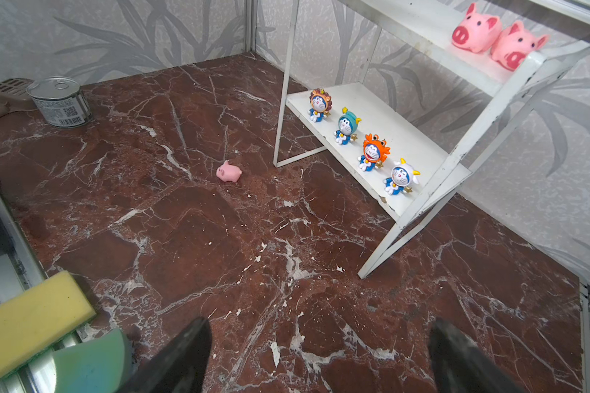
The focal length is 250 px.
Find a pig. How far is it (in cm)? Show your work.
Location: (477, 32)
Edge pixels: (461, 22), (493, 42)
Span in the image = sqrt((493 - 461)^2 + (42 - 22)^2) = 38 px
Actual span ≈ 3.4 cm
Distance from the camera = focal length * actual span / span in the image = 250 * 3.4 / 38 = 22.4 cm
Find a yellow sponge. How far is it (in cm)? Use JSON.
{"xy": [35, 318], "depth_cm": 28.5}
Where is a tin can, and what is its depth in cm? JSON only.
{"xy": [55, 92], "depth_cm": 46.6}
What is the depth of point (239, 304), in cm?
36.5
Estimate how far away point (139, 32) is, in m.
0.663
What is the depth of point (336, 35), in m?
0.717
